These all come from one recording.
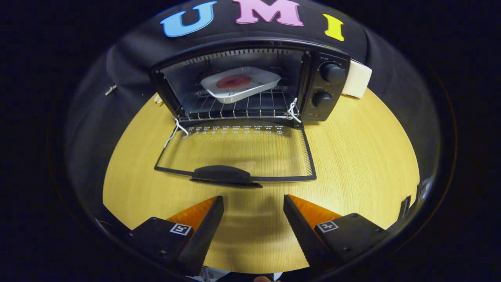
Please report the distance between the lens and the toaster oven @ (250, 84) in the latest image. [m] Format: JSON {"estimate_m": 0.227}
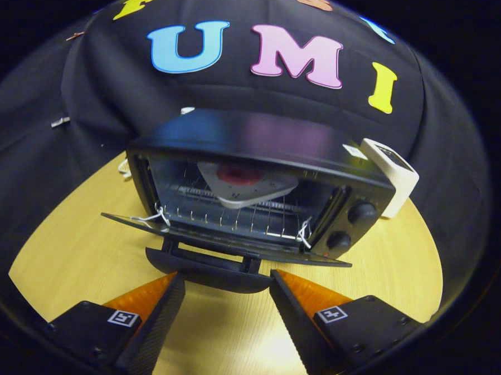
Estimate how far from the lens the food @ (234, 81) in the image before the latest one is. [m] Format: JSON {"estimate_m": 0.241}
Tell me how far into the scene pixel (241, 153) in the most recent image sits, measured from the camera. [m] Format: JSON {"estimate_m": 0.171}
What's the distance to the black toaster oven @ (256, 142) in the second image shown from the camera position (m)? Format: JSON {"estimate_m": 0.199}
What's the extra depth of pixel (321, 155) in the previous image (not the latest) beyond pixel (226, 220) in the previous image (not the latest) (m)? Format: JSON {"estimate_m": 0.056}
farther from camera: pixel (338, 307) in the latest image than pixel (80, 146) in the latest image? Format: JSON {"estimate": false}
